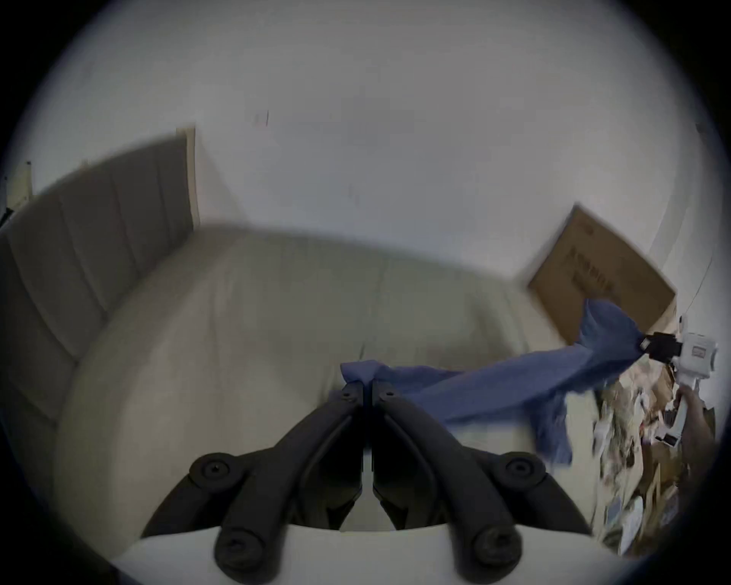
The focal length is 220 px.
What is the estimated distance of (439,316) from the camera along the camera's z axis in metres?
0.517

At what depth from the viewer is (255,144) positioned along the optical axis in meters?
0.513

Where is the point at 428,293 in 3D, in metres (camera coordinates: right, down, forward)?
(0.171, 0.000, 0.578)

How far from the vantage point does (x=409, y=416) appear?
7.4 cm

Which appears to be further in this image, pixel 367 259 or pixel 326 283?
pixel 367 259

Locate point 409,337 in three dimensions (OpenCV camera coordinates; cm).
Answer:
(9.2, 9.2, 44.4)

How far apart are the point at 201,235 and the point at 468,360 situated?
82.8cm

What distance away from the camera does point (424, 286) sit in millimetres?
600

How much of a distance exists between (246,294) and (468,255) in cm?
78.2

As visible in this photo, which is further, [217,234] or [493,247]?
[493,247]

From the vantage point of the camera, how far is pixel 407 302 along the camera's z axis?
1.736 feet

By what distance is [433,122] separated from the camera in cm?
48.4

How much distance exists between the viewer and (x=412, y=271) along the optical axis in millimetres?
647

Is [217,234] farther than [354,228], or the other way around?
[354,228]

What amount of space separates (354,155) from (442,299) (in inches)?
19.48

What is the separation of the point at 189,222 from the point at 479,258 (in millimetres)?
1134

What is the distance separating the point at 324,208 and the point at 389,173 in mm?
242

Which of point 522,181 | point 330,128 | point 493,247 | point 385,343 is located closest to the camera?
point 385,343

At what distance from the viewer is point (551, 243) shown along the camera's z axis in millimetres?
738

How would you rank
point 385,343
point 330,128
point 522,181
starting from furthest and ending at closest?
point 522,181 > point 330,128 > point 385,343

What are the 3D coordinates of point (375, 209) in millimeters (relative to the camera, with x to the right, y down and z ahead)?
(31, -279, 683)

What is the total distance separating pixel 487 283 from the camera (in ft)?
2.402

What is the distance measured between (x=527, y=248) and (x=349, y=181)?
2.585 ft
